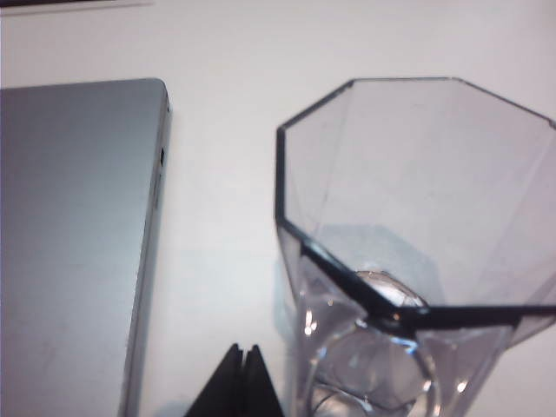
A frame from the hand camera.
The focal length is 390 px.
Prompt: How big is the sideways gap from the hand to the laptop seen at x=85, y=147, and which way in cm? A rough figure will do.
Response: left by 10 centimeters

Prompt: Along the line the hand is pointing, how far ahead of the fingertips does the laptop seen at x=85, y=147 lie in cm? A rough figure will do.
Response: about 14 centimeters

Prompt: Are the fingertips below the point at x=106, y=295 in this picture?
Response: yes

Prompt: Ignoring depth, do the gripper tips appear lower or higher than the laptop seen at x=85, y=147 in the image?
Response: lower

